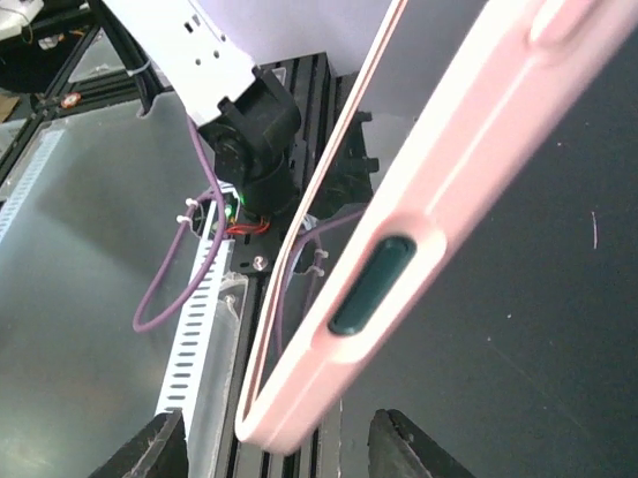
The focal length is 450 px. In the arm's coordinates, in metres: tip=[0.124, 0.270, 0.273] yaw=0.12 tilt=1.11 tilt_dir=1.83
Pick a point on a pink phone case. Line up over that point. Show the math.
Pink phone case: at (530, 54)
Spot straight below the gripper: (278, 434)
Error right in the image ≈ 0.044 m
Error up in the image ≈ 0.017 m
Image right, in the arm's axes = (cos(yaw), sin(yaw)) = (cos(0.12), sin(0.12)) = (0.993, 0.120)
Image up, in the arm's axes = (-sin(yaw), cos(yaw)) = (-0.120, 0.993)
Move = error right * image right + error up * image up = 0.044 * (0.993, 0.120) + 0.017 * (-0.120, 0.993) = (0.042, 0.022) m
Goal = tip + move = (0.124, 0.270) + (0.042, 0.022) = (0.166, 0.292) m
Distance to move = sqrt(0.042^2 + 0.022^2) = 0.047 m
Already lined up (within 0.02 m)? 0.047 >= 0.02, so no
